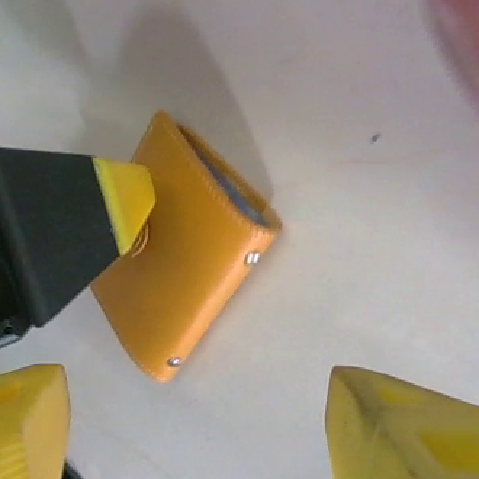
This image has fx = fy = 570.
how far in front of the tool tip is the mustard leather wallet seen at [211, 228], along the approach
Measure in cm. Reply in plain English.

Looking down the gripper's axis, the fingertips are behind the mustard leather wallet seen at [211, 228] by 13.0cm.

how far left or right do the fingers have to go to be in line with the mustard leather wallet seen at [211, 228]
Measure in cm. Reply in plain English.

The lateral shift required before the jaws line up with the mustard leather wallet seen at [211, 228] is 0.6cm right.

